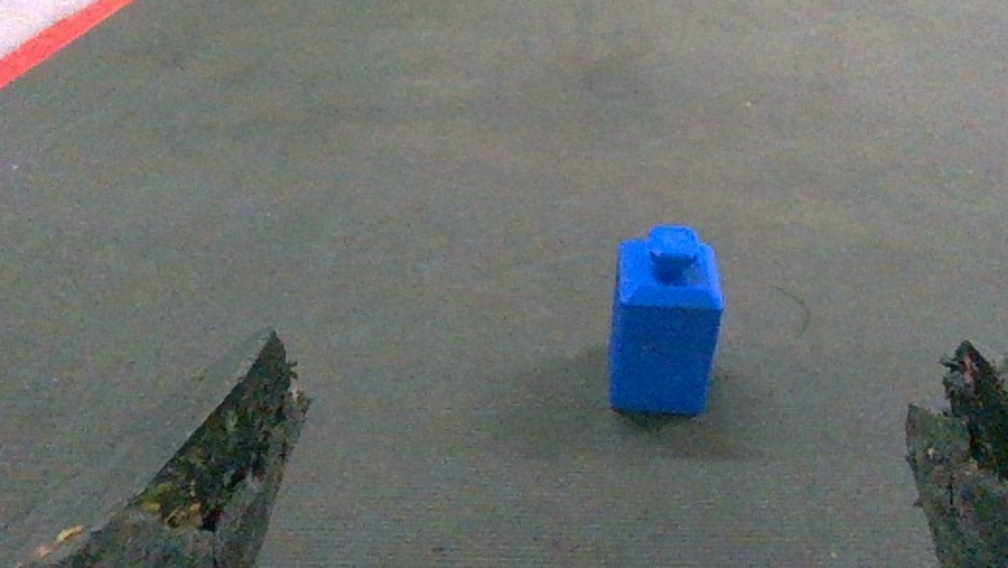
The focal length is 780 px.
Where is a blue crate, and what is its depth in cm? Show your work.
Position in the image: (667, 294)
Edges: (612, 315), (718, 324)
Apparent size = √((718 - 612)² + (324 - 315)²) = 106 px
True size ≈ 4.6 cm
Depth = focal length · true size / apparent size = 780 · 4.6 / 106 = 33.8 cm
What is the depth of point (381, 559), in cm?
31.0
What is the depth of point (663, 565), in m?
0.312
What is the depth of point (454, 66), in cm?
73.8
